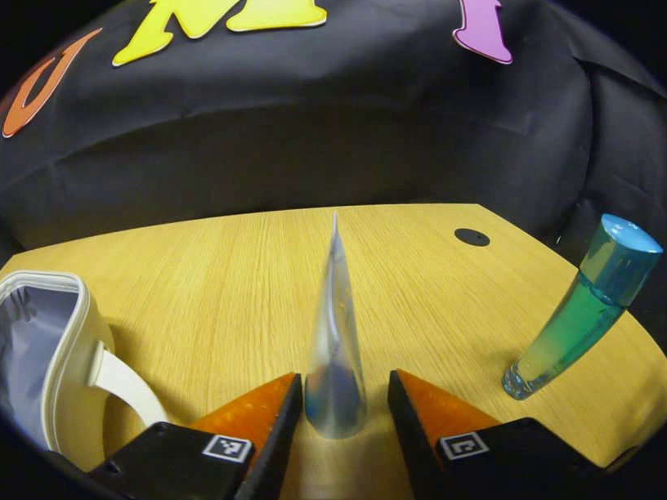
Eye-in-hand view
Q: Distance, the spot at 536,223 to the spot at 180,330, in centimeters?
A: 69.9
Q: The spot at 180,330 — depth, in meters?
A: 0.173
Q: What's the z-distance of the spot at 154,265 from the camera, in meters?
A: 0.255
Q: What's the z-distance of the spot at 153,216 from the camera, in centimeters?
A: 34.8
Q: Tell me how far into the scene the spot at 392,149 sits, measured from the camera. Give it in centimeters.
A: 36.7
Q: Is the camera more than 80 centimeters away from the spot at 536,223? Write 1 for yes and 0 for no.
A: 0
